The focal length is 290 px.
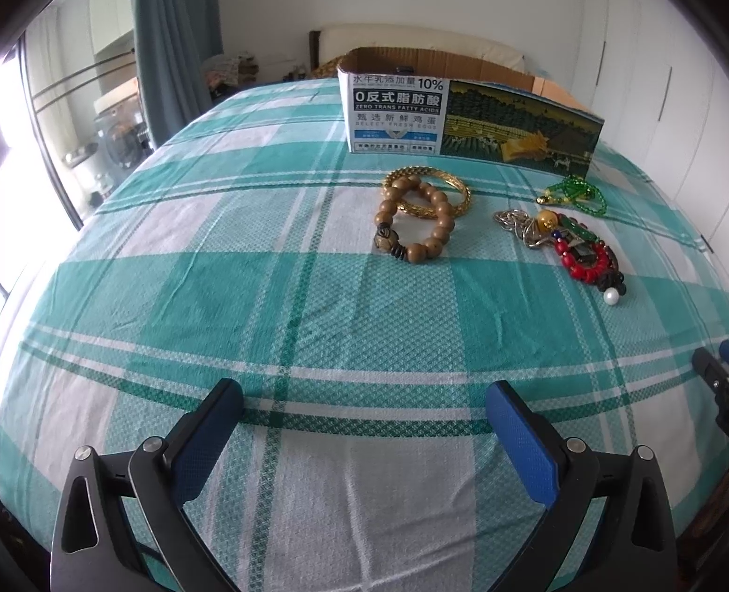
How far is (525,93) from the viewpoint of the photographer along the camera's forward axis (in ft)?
0.597

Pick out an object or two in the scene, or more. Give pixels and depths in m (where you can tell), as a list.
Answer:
- white pearl (611, 296): 0.133 m
- green bead necklace (578, 192)
- gold bangle (464, 206)
- green-and-white checked bedspread (319, 281): 0.149 m
- open cardboard box (473, 115): 0.211 m
- wooden bead bracelet (414, 219)

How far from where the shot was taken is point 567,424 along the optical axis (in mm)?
97

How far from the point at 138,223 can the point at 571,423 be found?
334 millimetres

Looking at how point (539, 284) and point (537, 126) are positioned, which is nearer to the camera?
point (539, 284)

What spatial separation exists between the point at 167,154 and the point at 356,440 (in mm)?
419

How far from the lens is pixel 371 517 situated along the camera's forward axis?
0.080 metres

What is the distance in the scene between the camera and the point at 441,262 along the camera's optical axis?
158 mm

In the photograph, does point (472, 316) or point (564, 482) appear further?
point (472, 316)

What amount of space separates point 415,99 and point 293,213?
14.6cm

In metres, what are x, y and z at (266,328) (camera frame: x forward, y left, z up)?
(0.130, 0.046, -0.015)

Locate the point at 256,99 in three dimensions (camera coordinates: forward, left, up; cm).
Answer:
(45.7, 21.6, 39.9)

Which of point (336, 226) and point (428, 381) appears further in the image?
point (336, 226)

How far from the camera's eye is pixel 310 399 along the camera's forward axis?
4.32 inches

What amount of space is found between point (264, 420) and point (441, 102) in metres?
0.263

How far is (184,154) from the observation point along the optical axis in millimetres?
285

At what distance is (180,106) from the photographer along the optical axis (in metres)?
1.150

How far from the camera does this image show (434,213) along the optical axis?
0.180 meters
